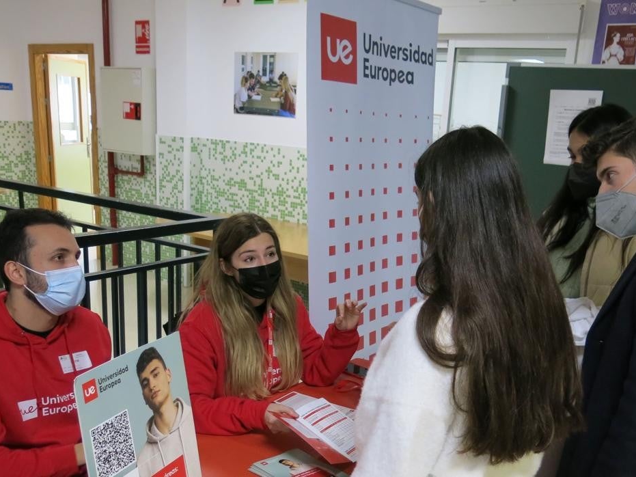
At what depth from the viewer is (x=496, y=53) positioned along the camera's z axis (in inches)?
151

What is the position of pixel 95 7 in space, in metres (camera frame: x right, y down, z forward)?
(-2.21, -2.30, 5.64)

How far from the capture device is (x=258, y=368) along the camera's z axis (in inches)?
66.2

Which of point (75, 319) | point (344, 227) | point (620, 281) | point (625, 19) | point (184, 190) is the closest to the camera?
point (620, 281)

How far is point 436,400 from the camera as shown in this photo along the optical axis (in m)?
0.88

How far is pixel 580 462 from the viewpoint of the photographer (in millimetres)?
1347

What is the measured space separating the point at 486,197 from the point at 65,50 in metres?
6.15

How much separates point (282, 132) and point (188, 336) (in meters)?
3.29

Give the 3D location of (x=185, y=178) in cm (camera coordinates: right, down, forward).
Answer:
(-125, -57, 530)

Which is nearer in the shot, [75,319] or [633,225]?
[633,225]

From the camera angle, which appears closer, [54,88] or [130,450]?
[130,450]

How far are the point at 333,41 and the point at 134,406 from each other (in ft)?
4.03

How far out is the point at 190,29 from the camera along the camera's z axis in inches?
196

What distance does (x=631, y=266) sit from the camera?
1271 mm

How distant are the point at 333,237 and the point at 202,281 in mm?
449

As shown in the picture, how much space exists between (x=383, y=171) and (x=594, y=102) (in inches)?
56.1

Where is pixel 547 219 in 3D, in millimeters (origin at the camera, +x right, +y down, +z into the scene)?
(836, -68, 1935)

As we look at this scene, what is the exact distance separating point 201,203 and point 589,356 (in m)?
4.42

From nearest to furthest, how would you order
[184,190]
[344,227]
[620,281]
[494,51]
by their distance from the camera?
[620,281], [344,227], [494,51], [184,190]

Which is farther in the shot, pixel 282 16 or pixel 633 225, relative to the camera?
pixel 282 16

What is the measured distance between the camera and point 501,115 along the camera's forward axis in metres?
2.96

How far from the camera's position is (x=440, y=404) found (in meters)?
0.88

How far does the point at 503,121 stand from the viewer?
2966mm
